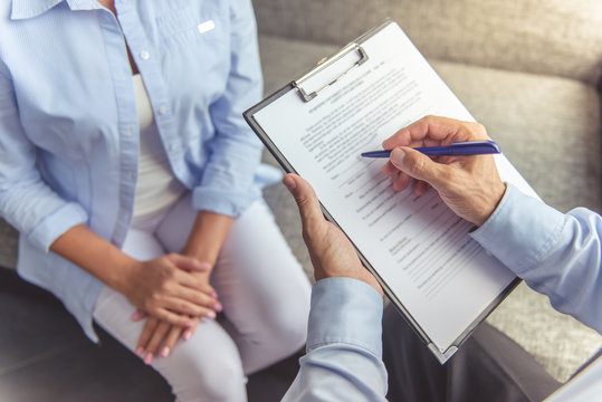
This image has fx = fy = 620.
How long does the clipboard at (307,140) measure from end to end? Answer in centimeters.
around 30.6 centimetres

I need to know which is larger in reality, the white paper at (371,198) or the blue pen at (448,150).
the white paper

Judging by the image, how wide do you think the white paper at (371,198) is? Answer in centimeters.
around 17.8 centimetres

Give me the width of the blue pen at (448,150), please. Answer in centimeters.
around 0.9 centimetres

